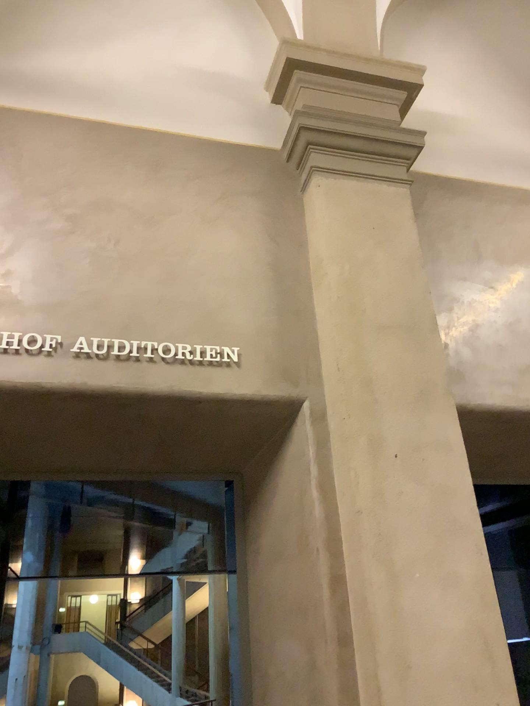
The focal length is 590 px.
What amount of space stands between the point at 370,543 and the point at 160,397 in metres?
1.02

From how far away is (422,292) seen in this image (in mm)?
2875

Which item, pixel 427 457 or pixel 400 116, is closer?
pixel 427 457

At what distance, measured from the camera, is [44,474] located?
108 inches

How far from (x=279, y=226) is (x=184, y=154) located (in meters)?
0.63

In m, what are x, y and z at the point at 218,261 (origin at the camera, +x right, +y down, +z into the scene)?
(-0.22, -0.40, 2.84)

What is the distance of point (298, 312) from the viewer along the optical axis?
2.82m

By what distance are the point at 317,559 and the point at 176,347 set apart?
41.4 inches

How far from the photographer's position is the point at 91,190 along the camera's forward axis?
2820 millimetres

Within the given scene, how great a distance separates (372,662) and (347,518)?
0.49 meters

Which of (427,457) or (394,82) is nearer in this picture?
(427,457)

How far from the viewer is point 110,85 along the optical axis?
317 centimetres

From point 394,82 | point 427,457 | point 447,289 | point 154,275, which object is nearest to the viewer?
point 427,457

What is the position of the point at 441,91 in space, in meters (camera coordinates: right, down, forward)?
(1.20, -1.73, 3.99)

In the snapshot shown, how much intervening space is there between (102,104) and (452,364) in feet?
7.44

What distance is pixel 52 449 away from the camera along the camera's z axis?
8.61ft

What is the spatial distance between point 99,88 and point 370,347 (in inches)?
78.9

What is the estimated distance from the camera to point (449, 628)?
6.98 feet

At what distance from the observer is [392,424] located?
2.46 meters

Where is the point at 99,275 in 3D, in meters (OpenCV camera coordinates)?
(-0.73, -0.31, 2.62)

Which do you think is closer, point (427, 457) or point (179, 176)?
point (427, 457)

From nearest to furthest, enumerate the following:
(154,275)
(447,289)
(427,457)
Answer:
(427,457), (154,275), (447,289)

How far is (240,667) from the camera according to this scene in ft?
8.96
